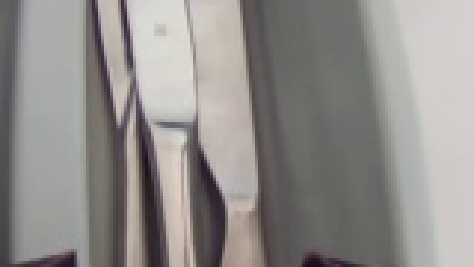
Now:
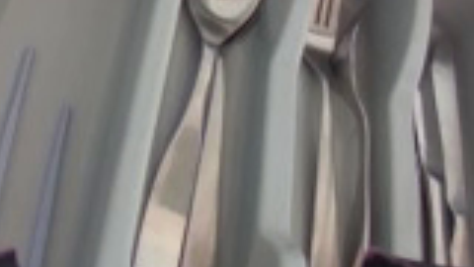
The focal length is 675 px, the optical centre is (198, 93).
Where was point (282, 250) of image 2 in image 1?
out of view
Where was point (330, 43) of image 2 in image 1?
out of view
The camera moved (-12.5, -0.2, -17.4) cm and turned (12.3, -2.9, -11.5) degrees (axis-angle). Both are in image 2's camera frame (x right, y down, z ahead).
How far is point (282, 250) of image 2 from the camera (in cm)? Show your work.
In image 1: out of view, so can't triangulate
Depth by eye ~ 24.4 cm
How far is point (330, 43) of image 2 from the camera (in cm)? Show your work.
In image 1: out of view, so can't triangulate
Depth by eye ~ 35.5 cm
